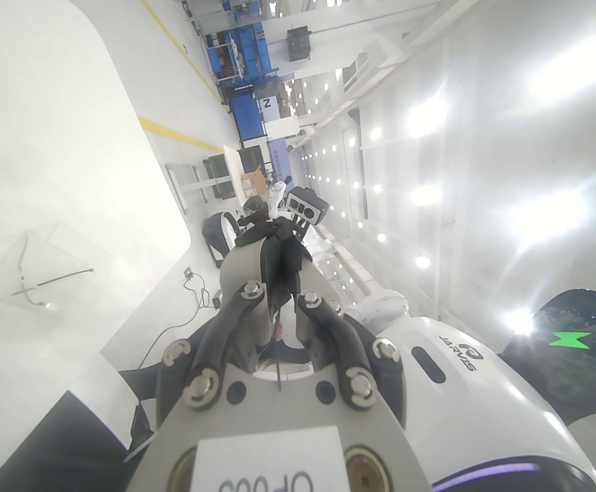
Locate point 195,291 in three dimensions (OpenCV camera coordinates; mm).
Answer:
(-875, 449, 1989)

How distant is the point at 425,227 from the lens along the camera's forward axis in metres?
4.345

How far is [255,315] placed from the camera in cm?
9.4

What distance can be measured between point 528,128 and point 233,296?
429.9 centimetres

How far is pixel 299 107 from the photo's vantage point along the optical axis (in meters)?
6.467

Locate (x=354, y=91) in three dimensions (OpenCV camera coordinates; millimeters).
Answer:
(1680, -3803, 5172)

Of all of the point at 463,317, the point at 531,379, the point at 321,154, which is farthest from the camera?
the point at 321,154

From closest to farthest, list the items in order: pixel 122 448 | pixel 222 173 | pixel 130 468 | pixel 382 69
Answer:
pixel 130 468 < pixel 122 448 < pixel 222 173 < pixel 382 69

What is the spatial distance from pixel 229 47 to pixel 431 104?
169.39 inches

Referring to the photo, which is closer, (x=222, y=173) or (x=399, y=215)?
(x=222, y=173)

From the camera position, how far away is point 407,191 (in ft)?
15.106

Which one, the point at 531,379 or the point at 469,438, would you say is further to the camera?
the point at 531,379

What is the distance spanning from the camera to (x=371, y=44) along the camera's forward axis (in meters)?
4.356

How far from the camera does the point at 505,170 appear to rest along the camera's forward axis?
9.651 ft

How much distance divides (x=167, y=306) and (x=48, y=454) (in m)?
1.121

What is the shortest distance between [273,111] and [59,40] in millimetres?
6386

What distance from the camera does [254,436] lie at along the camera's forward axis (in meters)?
0.053

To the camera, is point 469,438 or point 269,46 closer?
point 469,438

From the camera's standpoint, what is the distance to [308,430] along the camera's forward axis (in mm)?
54

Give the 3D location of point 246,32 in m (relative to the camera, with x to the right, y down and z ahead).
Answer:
(-0.850, -4.446, 4.360)

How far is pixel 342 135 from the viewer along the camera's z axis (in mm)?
6480

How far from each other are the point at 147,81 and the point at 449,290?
5.572 m

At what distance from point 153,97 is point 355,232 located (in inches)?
238.08
